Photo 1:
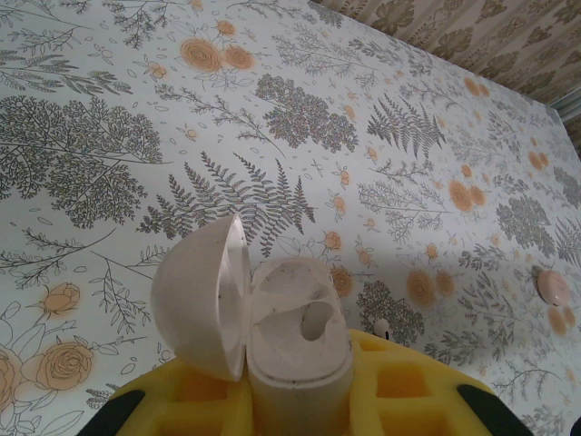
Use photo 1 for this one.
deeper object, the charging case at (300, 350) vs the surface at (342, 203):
the surface at (342, 203)
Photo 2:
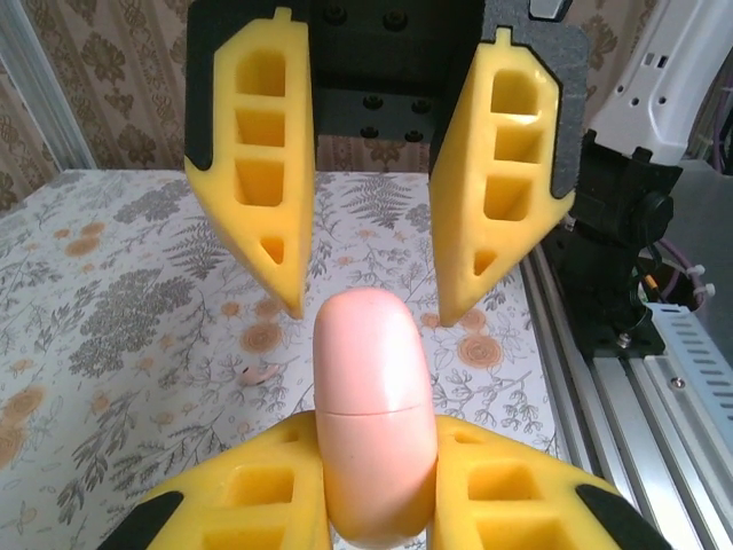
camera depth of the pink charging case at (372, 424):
68 millimetres
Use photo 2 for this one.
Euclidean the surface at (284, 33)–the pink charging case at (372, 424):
82 millimetres
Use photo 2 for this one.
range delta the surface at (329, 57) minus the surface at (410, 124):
-21 millimetres
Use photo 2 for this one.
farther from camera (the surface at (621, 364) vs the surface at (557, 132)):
the surface at (621, 364)
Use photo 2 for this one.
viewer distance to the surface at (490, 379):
373 millimetres
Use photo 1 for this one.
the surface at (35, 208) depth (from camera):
229 millimetres
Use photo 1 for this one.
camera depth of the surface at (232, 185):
309 millimetres
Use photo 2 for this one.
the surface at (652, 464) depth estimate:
313 millimetres
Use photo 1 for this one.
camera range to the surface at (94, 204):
248 millimetres
